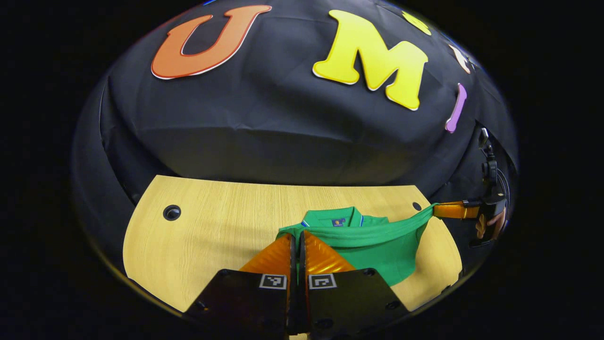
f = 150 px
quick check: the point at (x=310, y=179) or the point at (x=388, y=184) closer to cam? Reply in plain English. In this photo, of the point at (x=310, y=179) and the point at (x=388, y=184), the one closer to the camera is the point at (x=310, y=179).
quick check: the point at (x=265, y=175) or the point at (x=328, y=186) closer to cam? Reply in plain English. In this photo, of the point at (x=265, y=175) and the point at (x=328, y=186), the one closer to the camera is the point at (x=265, y=175).
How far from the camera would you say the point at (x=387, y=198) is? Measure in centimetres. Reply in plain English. The estimated depth of the point at (x=387, y=198) from the camera is 45.6 centimetres.
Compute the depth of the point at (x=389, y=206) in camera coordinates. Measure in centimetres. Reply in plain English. Relative to the camera, the point at (x=389, y=206) sits at a depth of 42.3 centimetres.
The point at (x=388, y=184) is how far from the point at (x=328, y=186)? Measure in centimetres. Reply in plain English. The real-world distance between the point at (x=328, y=186) and the point at (x=388, y=184) is approximately 26.8 centimetres.
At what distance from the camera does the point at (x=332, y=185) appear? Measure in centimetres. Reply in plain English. The estimated depth of the point at (x=332, y=185) from the camera is 46.4 centimetres.
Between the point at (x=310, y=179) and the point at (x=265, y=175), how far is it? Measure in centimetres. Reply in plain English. A straight line from the point at (x=265, y=175) to the point at (x=310, y=179) would be 12.4 centimetres long.
